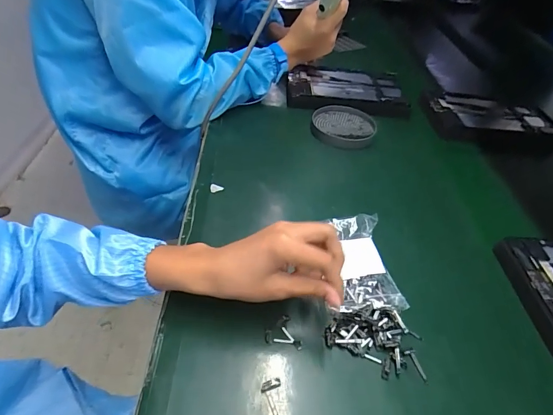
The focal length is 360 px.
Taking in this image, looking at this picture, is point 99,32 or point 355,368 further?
point 99,32

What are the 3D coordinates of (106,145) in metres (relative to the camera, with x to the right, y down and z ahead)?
(-0.339, -0.125, 0.712)

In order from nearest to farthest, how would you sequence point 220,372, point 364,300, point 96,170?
point 220,372 → point 364,300 → point 96,170

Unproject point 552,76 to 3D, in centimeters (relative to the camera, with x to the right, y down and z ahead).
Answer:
(112.1, -53.2, 143.0)

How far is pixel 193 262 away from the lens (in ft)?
1.07

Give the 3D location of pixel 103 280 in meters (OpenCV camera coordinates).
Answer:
(-0.160, 0.067, 0.329)

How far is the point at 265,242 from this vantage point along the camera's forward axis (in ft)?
1.02

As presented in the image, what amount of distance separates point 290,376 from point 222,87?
1.524 ft

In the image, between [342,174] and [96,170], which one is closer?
[342,174]

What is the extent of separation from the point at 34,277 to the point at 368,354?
0.33 meters

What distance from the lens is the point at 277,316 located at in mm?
362

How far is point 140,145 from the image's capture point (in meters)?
0.73

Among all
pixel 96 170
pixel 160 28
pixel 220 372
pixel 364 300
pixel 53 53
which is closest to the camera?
pixel 220 372

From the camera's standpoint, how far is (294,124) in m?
0.66

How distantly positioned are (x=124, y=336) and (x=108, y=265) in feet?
2.90

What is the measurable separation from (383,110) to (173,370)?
0.60m

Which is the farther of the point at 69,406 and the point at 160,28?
the point at 160,28

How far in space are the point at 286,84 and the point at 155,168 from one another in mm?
325

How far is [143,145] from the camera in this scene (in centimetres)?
72.9

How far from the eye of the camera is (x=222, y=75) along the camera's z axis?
62.2cm

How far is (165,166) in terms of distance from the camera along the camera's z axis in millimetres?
756

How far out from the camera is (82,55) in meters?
0.62

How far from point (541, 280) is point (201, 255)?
1.285ft
